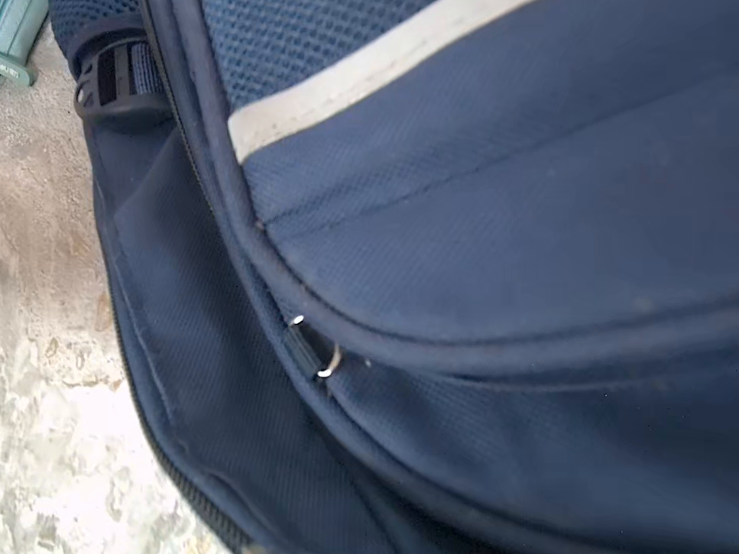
How far is the point at (x=701, y=117) from where the picture was taken?
a. 7 centimetres
b. 17 centimetres
c. 11 centimetres
a.
How far is the point at (x=413, y=8) from where the picture was taken?
a. 12 centimetres
b. 4 centimetres
c. 6 centimetres
d. 9 centimetres
d.
How far is the point at (x=724, y=65) from where the picture was taken?
a. 7 centimetres
b. 12 centimetres
c. 4 centimetres
a.
